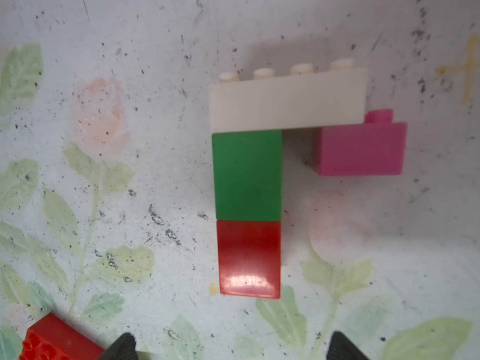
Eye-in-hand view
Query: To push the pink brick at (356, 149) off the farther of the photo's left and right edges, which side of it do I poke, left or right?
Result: right
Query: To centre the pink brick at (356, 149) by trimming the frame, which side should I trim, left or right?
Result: left
